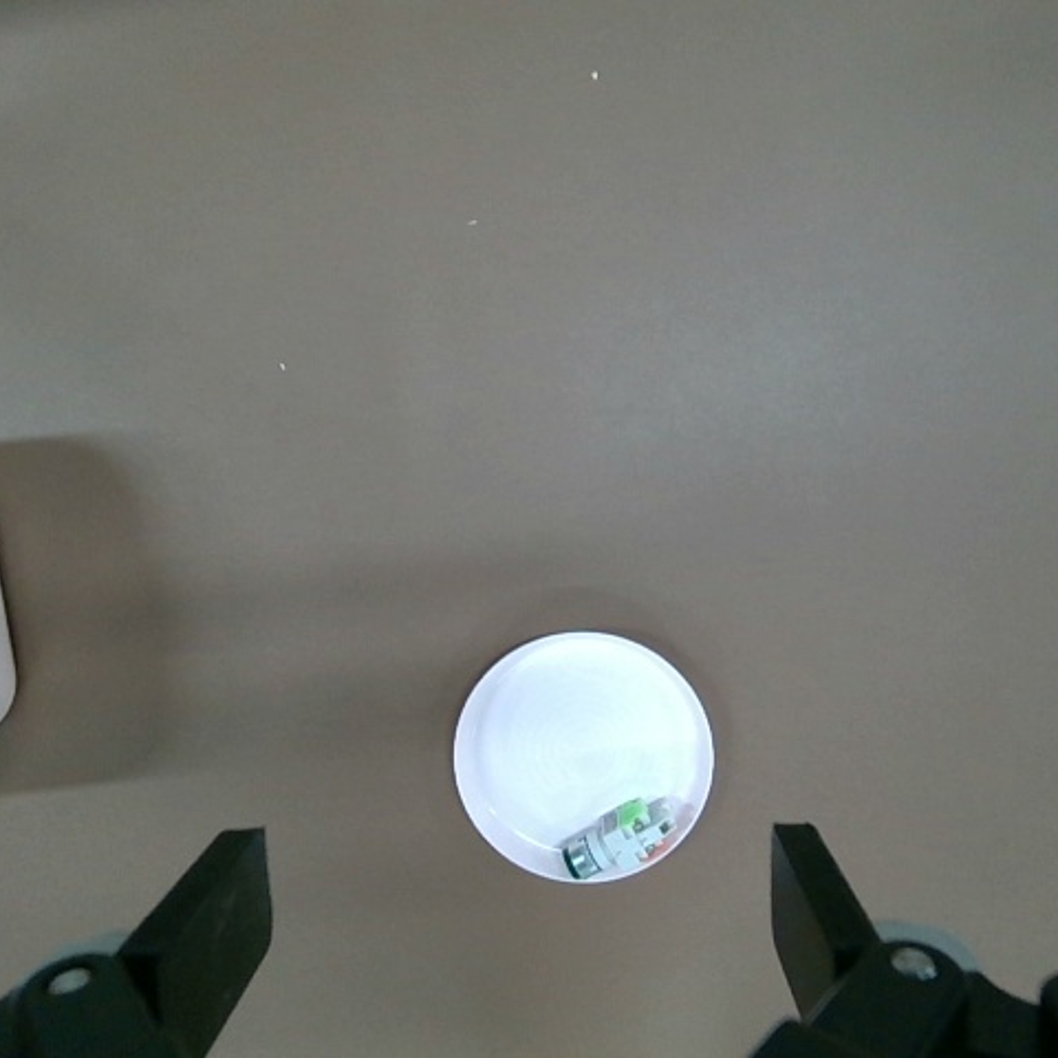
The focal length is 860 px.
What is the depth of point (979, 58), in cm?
57.2
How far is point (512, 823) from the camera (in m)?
0.621
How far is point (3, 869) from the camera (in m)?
0.640
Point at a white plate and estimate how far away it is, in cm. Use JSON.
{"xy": [583, 726], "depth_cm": 61.4}
